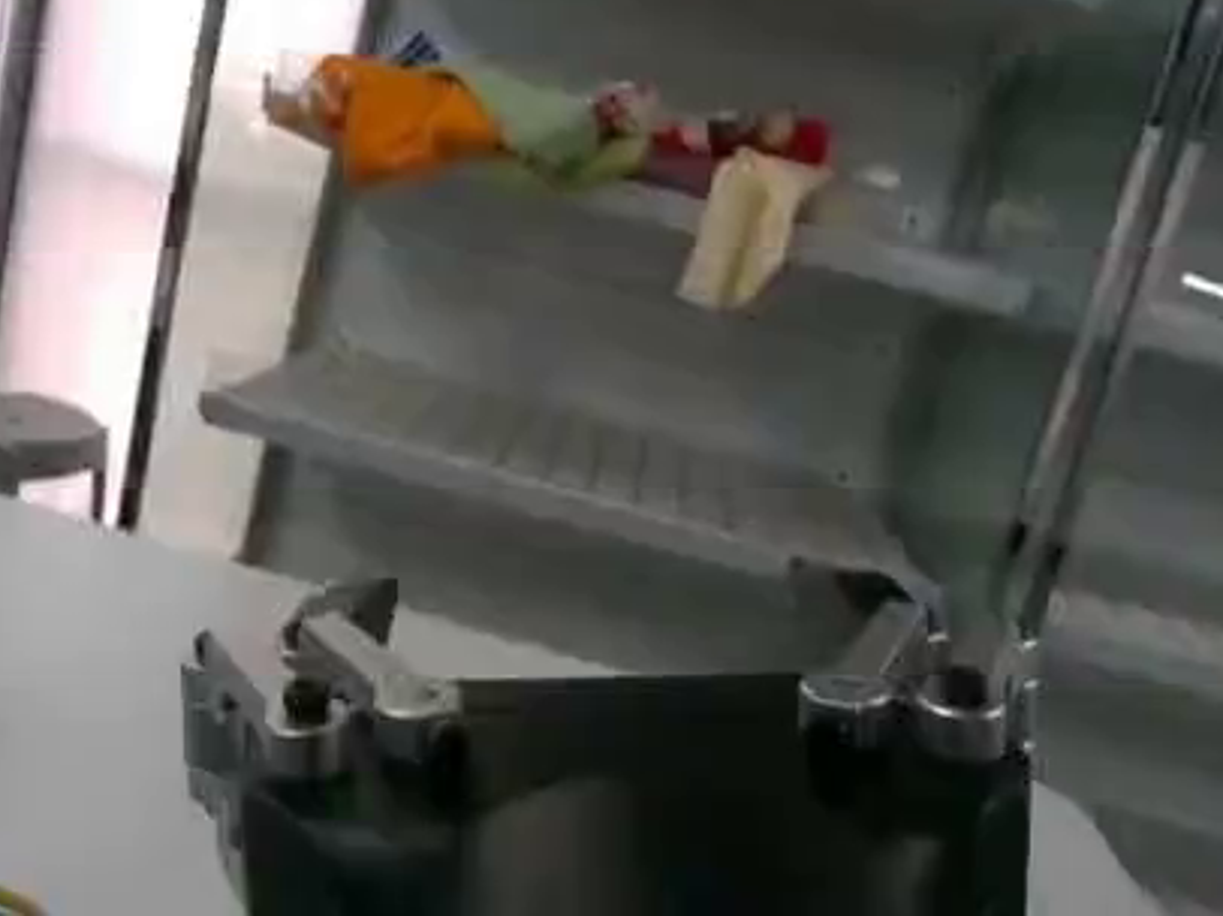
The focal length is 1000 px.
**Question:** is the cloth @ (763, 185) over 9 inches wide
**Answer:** no

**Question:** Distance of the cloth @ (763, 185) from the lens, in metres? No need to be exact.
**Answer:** 1.10

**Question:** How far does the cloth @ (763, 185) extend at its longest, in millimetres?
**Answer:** 175

